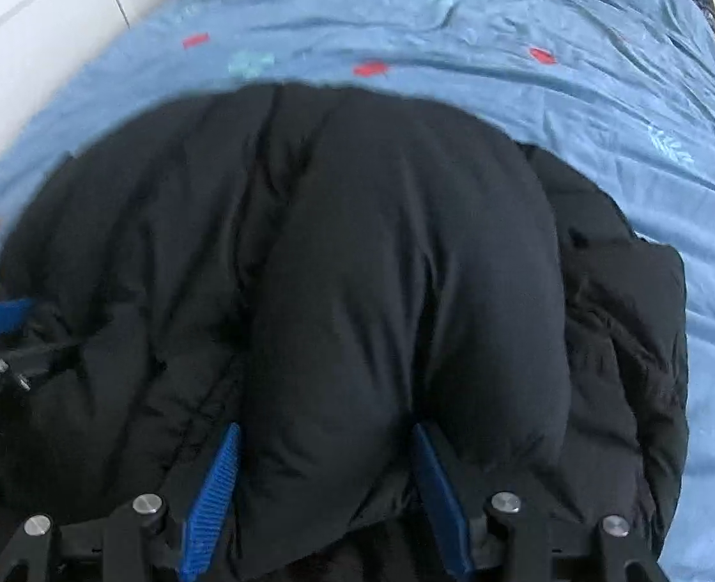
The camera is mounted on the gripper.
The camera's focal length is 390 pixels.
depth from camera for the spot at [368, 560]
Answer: 120 millimeters
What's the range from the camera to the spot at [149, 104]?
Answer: 429 millimeters
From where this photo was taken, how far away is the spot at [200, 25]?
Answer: 559 millimeters
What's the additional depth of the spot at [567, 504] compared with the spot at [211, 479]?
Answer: 40 millimeters
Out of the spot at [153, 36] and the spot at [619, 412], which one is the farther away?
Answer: the spot at [153, 36]
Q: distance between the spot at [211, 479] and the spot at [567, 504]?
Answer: 128 millimeters
